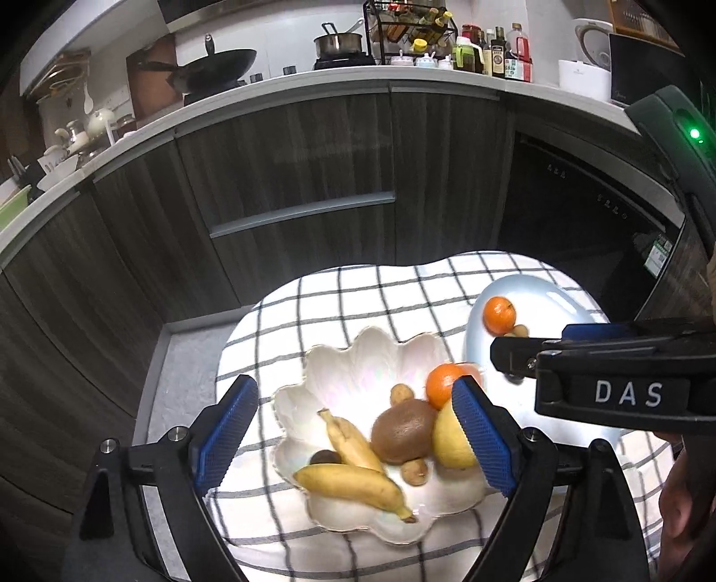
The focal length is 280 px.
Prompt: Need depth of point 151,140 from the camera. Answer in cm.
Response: 49.9

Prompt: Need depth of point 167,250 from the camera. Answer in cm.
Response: 74.8

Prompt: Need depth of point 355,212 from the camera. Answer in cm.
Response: 81.1

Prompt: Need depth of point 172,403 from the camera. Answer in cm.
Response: 80.4

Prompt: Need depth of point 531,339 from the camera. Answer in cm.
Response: 10.8

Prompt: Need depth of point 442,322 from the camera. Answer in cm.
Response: 35.3

